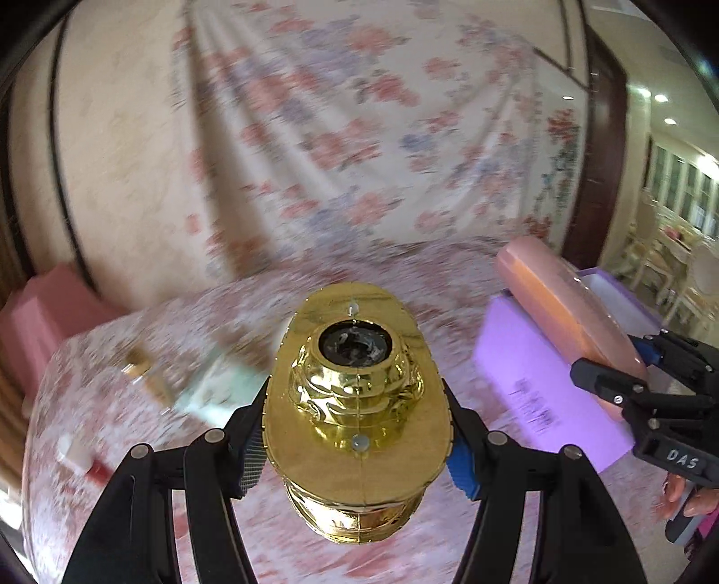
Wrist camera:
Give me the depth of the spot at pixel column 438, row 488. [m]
0.230
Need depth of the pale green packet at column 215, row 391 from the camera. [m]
0.293
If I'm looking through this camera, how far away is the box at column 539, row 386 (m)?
0.247
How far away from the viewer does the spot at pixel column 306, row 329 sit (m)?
0.118
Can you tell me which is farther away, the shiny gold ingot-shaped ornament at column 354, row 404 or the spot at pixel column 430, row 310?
spot at pixel column 430, row 310
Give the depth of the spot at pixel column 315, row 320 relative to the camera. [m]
0.122
